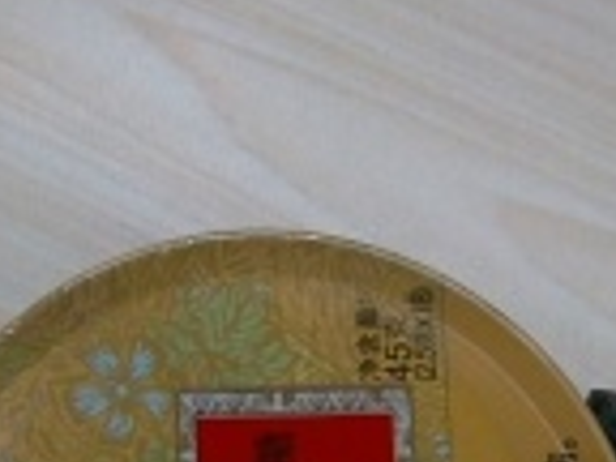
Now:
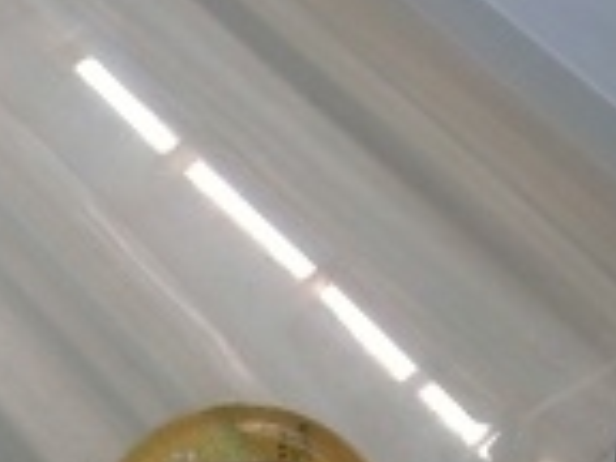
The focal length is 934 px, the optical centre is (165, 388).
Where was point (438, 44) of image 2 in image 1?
out of view
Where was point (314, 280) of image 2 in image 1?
out of view
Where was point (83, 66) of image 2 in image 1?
out of view
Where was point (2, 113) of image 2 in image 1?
out of view
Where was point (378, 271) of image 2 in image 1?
out of view
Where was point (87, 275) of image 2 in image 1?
out of view
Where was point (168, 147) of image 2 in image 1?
out of view
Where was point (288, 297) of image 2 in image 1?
out of view
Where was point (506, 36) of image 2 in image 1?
out of view
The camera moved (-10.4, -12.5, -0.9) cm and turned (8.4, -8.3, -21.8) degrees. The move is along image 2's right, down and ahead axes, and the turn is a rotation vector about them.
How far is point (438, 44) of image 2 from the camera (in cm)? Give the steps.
Match in image 1: out of view, so can't triangulate
Depth by eye ≈ 28.1 cm
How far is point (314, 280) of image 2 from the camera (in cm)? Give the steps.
Match in image 1: out of view, so can't triangulate
Depth by eye ≈ 25.2 cm
